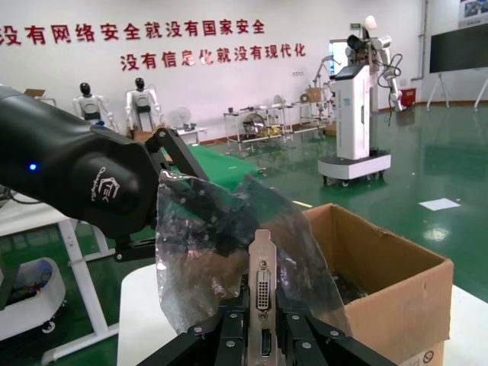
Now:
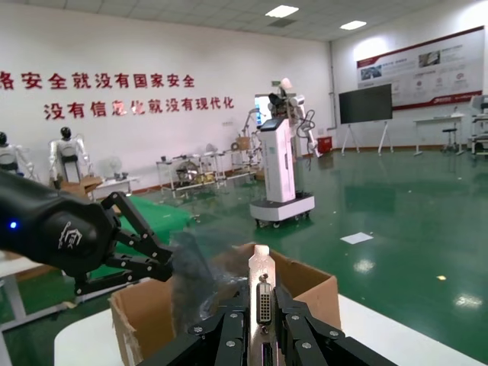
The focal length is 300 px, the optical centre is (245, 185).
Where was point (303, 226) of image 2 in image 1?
[376, 186]
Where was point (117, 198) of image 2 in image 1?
[165, 137]
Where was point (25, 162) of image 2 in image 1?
[106, 111]
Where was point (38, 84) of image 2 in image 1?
[115, 35]
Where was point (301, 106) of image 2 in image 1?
[386, 49]
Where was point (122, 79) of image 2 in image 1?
[191, 27]
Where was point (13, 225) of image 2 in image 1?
[32, 167]
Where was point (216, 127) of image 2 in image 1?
[286, 77]
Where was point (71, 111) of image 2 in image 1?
[144, 62]
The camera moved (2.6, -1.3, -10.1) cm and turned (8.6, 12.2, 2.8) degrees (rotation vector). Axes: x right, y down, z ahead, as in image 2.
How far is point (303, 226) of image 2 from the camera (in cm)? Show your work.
In image 1: (376, 186)
Lens distortion: small
Corrected for the turn = (376, 186) rotated by (-8.6, -12.2, -2.8) degrees = (307, 225)
Shift in x = 307 - 303 = 4 px, too small to triangulate
Depth by eye: about 328.6 cm
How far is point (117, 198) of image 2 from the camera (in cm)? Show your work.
In image 1: (165, 137)
Lens distortion: small
Corrected for the turn = (165, 137) rotated by (-8.6, -12.2, -2.8) degrees = (91, 186)
Shift in x = 91 - 117 = -26 px
Pixels from centre = 91 - 245 = -154 px
Depth = (focal length * move right - pixels from centre * move ahead) / shift = (300 * 2.6 - (-154) * (-10.1)) / (-26) = (780 - 1555.4) / (-26) = -775.4 / (-26) = 29.8 cm
